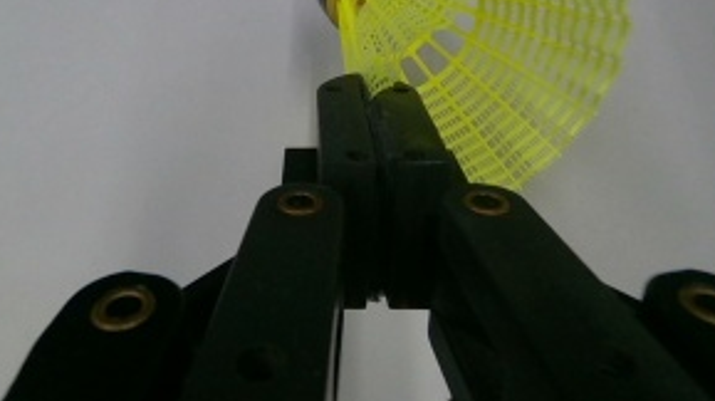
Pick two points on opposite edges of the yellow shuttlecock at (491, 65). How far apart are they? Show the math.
Real size ~ 7.2 cm
Edge pixels: (343, 44), (610, 83)
Apparent size = sqrt((610 - 343)**2 + (83 - 44)**2) = 270 px
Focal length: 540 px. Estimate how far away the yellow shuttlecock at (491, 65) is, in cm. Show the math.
Depth = focal length * real size / apparent size = 540 * 7.2 / 270 = 14.4 cm
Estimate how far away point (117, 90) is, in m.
0.188
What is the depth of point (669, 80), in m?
0.152
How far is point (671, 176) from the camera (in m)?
0.140
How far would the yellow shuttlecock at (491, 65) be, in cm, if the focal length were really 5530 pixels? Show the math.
Depth = focal length * real size / apparent size = 5530 * 7.2 / 270 = 147.5 cm
